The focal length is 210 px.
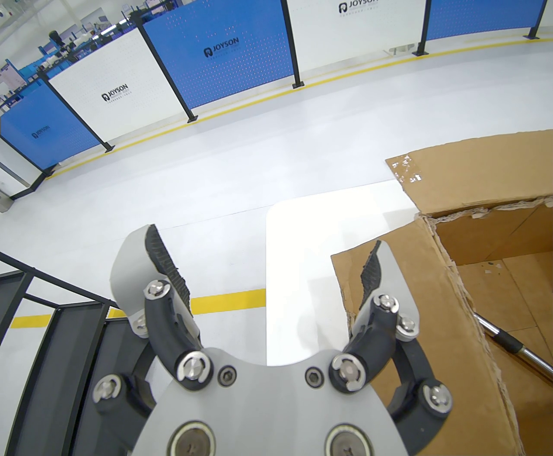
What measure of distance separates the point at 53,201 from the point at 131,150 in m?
1.190

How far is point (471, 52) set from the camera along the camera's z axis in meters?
2.030

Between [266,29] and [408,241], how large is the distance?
2.743 m

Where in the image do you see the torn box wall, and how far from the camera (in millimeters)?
(454,302), 181 millimeters

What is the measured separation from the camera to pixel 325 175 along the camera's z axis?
1496 mm

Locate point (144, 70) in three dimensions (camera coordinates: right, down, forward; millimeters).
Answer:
(-1391, -1842, 2214)

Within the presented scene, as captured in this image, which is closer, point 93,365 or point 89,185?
point 93,365

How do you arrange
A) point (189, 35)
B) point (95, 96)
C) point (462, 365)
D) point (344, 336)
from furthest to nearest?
point (95, 96) > point (189, 35) > point (344, 336) > point (462, 365)

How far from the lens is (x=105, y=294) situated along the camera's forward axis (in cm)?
141.6

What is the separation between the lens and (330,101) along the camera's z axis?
208.7cm

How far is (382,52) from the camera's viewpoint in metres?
2.289

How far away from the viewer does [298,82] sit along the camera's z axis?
7.933ft

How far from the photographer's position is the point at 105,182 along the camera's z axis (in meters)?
2.361

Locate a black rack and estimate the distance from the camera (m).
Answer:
(65, 345), 0.860 m

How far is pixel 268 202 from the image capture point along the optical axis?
1495mm

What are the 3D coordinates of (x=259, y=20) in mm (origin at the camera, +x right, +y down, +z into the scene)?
(-82, -2118, 1942)

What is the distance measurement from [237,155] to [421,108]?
1.647m

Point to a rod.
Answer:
(510,343)

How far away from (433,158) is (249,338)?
1.033m

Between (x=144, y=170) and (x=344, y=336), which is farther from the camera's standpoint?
(x=144, y=170)
